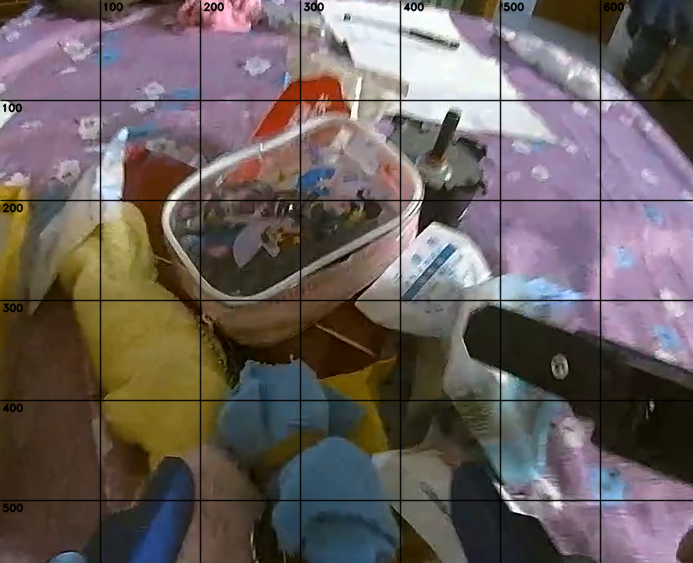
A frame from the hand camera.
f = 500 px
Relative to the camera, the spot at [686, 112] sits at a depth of 259.0 cm.
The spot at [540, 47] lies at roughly 60.8 cm from the camera.
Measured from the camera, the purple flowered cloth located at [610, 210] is 37.9 cm away.
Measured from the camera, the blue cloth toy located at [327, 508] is 12.1 cm away.
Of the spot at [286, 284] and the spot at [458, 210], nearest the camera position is the spot at [286, 284].
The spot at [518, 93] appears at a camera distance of 52.0 cm.
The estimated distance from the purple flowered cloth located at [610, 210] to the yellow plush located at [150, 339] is 37.2 cm.
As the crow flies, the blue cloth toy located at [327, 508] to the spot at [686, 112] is 355.6 cm.
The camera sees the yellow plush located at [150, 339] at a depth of 16.6 cm.
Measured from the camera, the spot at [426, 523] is 13.8 cm away.
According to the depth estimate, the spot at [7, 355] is 17.3 cm from the camera.
